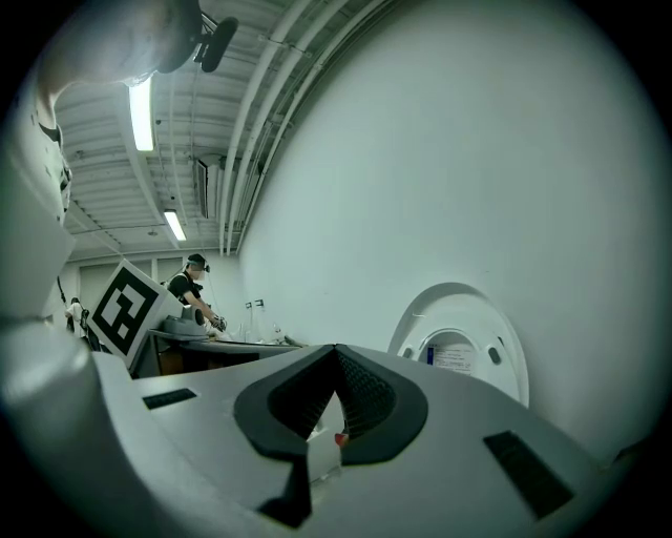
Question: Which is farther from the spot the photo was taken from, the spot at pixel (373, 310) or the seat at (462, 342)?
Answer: spot at pixel (373, 310)

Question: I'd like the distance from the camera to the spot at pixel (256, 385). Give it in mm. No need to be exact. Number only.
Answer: 57

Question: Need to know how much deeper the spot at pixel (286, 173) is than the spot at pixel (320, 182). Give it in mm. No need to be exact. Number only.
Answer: 398

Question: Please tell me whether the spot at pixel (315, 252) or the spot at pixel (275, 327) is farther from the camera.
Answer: spot at pixel (275, 327)

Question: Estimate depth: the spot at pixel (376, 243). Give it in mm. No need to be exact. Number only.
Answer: 660

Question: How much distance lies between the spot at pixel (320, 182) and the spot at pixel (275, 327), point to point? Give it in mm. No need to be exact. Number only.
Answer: 1333

